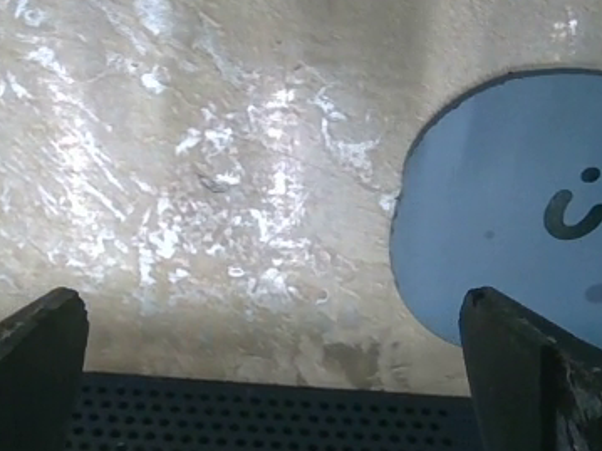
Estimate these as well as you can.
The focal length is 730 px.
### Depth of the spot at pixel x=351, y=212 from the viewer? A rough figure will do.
Roughly 18 cm

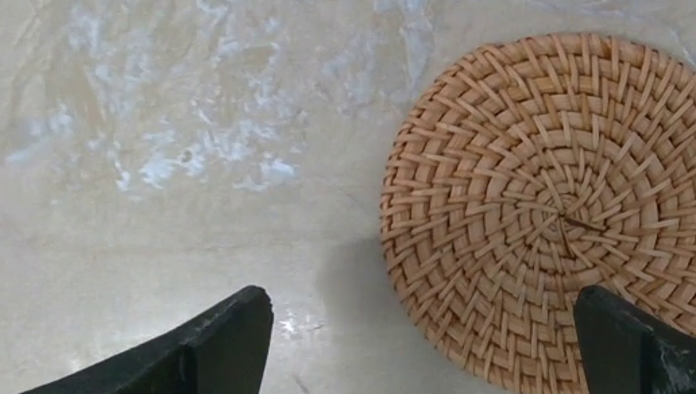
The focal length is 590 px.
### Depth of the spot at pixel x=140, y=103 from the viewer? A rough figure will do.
Roughly 19 cm

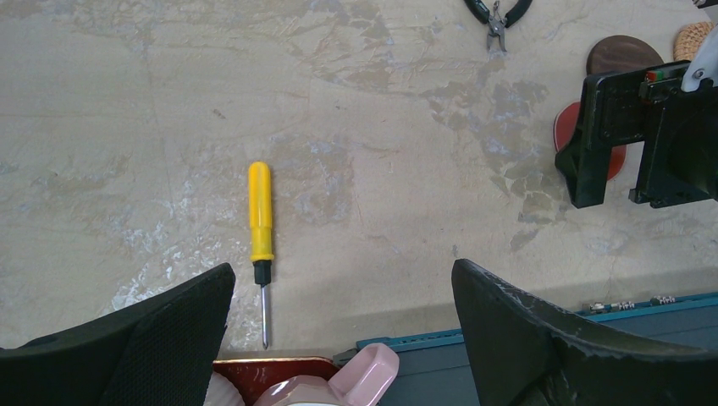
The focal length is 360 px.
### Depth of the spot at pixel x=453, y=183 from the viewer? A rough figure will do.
Roughly 33 cm

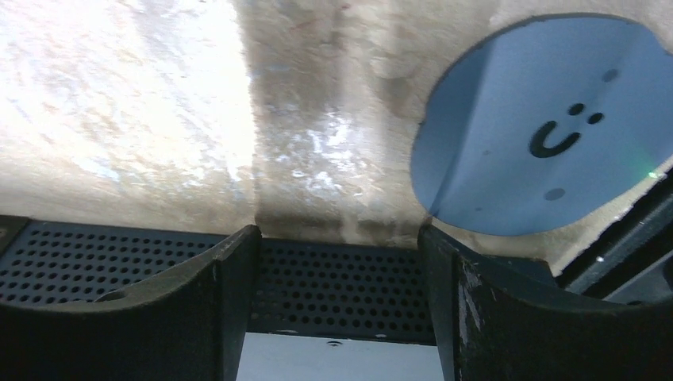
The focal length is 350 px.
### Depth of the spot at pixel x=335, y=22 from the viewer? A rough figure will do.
Roughly 9 cm

